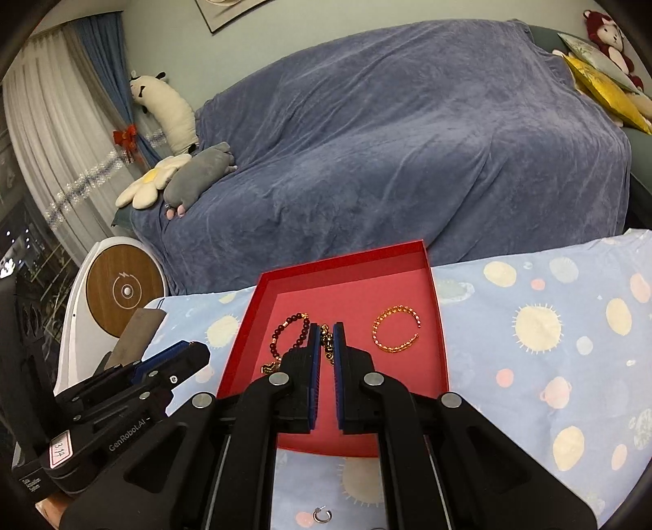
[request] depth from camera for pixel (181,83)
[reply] 1.203 metres.
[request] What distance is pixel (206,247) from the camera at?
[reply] 0.977 metres.
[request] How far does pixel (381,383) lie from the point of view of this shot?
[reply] 0.076 metres.
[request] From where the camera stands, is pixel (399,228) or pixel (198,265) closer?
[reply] Pixel (399,228).
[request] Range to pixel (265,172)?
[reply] 0.945 metres.
